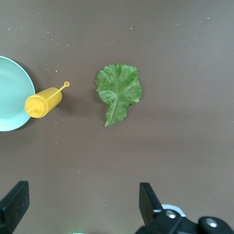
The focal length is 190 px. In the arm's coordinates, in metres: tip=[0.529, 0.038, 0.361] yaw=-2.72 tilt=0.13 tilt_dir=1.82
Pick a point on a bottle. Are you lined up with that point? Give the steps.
Bottle: pixel (44, 102)
Spot straight below the gripper: (95, 107)
Offset right in the image ≈ -0.097 m
Offset up in the image ≈ 0.039 m
Image right, in the arm's axes = (cos(yaw), sin(yaw)) = (cos(-2.72), sin(-2.72)) = (-0.912, -0.409)
Image up, in the arm's axes = (-sin(yaw), cos(yaw)) = (0.409, -0.912)
Move = offset right · image right + offset up · image up = -0.097 · (-0.912, -0.409) + 0.039 · (0.409, -0.912) = (0.104, 0.004) m
Target = tip + move = (0.529, 0.038) + (0.104, 0.004) = (0.633, 0.042) m
Distance to move = √(0.104² + 0.004²) = 0.104 m
Lined up (within 0.02 m)? 0.104 ≥ 0.02, so no
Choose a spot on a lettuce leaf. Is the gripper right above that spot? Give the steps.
Lettuce leaf: pixel (118, 91)
Spot straight below the gripper: (95, 107)
Offset right in the image ≈ 0.060 m
Offset up in the image ≈ 0.045 m
Image right, in the arm's axes = (cos(yaw), sin(yaw)) = (cos(-2.72), sin(-2.72)) = (-0.912, -0.409)
Image up, in the arm's axes = (-sin(yaw), cos(yaw)) = (0.409, -0.912)
Move = offset right · image right + offset up · image up = 0.060 · (-0.912, -0.409) + 0.045 · (0.409, -0.912) = (-0.036, -0.066) m
Target = tip + move = (0.529, 0.038) + (-0.036, -0.066) = (0.493, -0.028) m
Distance to move = √((-0.036)² + (-0.066)²) = 0.075 m
Lined up (within 0.02 m)? 0.075 ≥ 0.02, so no
